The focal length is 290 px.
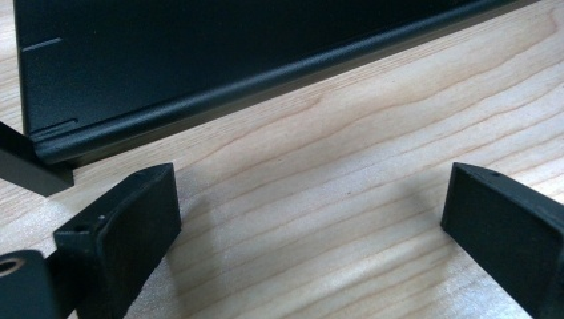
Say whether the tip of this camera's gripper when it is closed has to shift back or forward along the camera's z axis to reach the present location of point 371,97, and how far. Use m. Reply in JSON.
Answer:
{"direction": "forward", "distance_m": 0.037}

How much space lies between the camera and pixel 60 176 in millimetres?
125

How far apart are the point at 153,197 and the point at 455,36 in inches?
7.10

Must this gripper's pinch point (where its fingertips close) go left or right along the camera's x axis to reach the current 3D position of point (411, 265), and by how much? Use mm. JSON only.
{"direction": "right", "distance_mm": 44}

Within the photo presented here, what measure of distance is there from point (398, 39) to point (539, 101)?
0.084 meters

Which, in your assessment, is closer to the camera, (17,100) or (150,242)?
(150,242)

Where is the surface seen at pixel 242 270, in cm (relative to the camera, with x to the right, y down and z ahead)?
(-1.6, 4.5, 11.8)

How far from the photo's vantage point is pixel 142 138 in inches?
5.47

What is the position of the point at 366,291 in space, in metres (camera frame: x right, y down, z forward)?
(0.033, 0.052, 0.114)

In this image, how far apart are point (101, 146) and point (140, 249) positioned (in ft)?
0.224

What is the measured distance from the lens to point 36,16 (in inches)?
5.75

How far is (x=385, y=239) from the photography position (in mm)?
123

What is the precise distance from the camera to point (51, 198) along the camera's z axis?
0.427 feet

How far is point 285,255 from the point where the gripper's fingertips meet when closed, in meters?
0.034

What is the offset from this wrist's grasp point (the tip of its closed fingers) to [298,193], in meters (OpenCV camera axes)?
(-0.002, 0.008, 0.018)

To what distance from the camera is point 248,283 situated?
115mm

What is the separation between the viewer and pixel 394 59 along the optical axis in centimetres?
16.0

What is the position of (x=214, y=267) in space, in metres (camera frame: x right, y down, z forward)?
(-0.028, 0.044, 0.118)

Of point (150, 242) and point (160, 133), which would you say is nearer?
point (150, 242)

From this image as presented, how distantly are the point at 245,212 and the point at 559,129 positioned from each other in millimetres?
160

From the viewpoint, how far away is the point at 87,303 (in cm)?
6.2

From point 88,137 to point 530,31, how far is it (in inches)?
9.38

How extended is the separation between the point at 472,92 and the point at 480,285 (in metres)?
0.096

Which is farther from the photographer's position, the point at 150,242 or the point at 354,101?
the point at 354,101

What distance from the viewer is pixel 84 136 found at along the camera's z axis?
118mm
